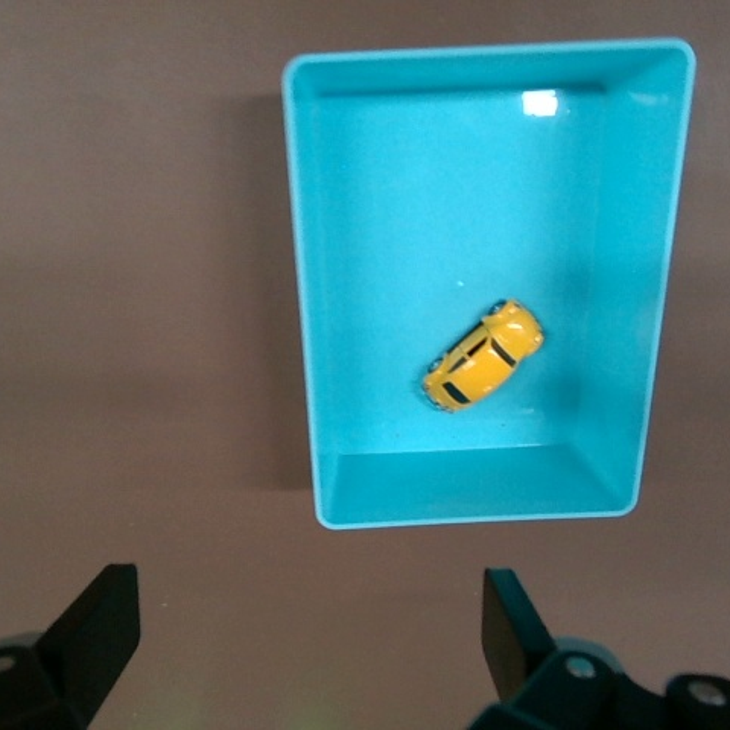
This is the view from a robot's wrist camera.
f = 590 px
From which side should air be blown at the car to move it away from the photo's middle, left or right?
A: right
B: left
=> B
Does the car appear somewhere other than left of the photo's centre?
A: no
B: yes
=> B
